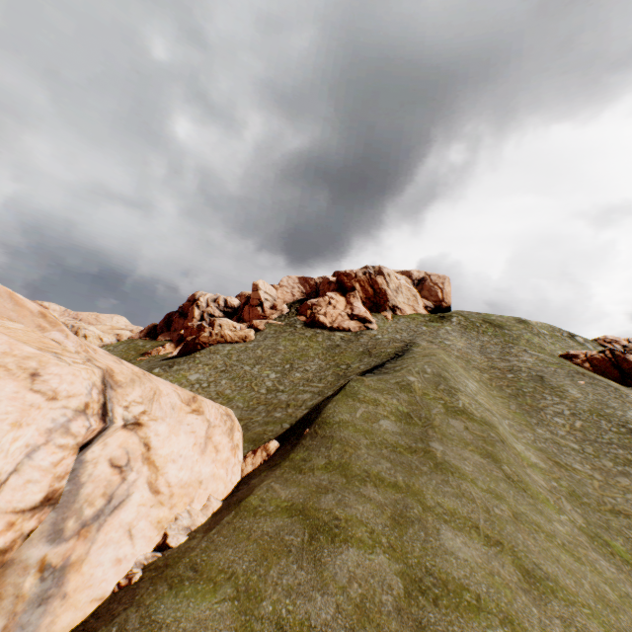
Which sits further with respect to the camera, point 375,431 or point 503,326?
point 503,326

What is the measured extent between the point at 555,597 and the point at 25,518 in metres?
14.2

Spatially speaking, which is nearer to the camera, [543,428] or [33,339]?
[33,339]

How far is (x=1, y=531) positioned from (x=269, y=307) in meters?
57.8

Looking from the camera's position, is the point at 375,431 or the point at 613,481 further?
the point at 613,481

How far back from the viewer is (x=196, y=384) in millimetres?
34625

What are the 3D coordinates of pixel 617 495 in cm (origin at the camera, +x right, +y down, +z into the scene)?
(1677, 996, 1756)

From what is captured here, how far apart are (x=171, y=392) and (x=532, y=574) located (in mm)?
14532

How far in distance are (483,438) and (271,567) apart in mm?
14263

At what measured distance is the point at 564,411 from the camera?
27438 mm

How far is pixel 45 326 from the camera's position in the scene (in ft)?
35.9

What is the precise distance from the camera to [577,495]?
1667 centimetres

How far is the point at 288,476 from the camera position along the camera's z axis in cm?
1372

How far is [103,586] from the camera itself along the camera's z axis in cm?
905

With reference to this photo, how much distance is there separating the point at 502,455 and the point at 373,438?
7.19 m

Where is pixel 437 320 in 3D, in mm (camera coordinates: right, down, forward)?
(22806, 831, 59094)

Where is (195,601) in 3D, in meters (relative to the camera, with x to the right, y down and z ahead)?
(-3.05, 7.20, 7.96)

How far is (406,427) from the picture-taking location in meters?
18.1

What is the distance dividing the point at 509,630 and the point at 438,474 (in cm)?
612

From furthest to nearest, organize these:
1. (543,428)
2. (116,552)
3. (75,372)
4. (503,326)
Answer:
(503,326) > (543,428) > (116,552) > (75,372)

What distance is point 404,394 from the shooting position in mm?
21297

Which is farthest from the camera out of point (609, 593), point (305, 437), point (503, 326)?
point (503, 326)

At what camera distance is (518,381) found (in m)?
34.1
